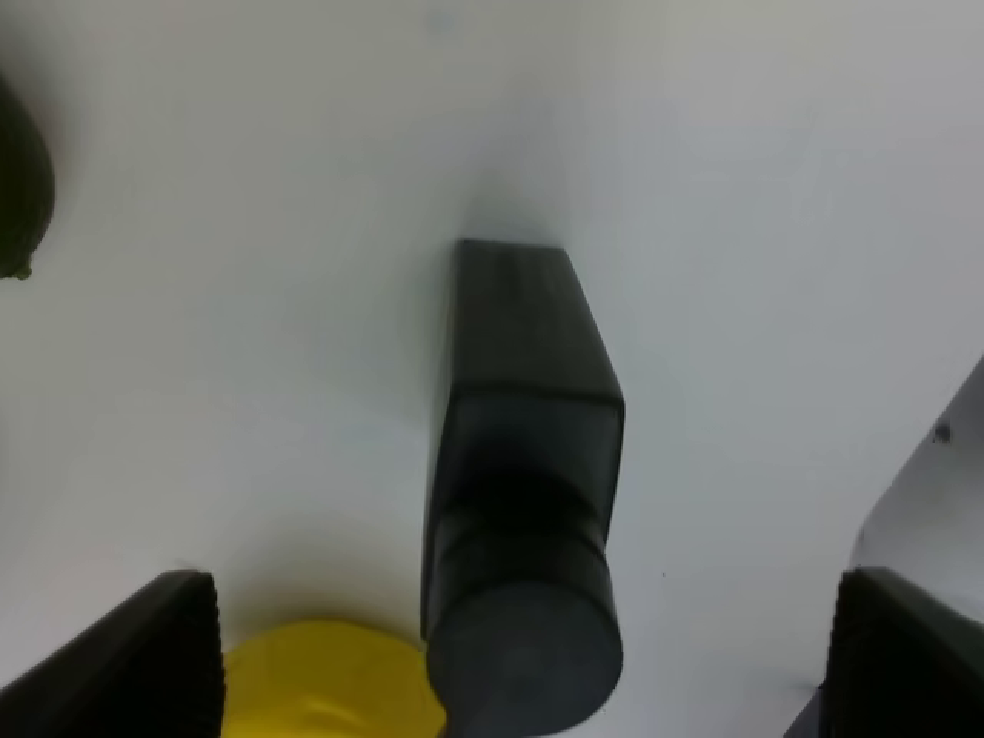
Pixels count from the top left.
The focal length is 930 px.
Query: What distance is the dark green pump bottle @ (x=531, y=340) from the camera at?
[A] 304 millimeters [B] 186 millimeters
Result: B
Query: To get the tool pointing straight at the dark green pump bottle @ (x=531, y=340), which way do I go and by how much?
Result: right by 3 millimeters; up by 10 millimeters
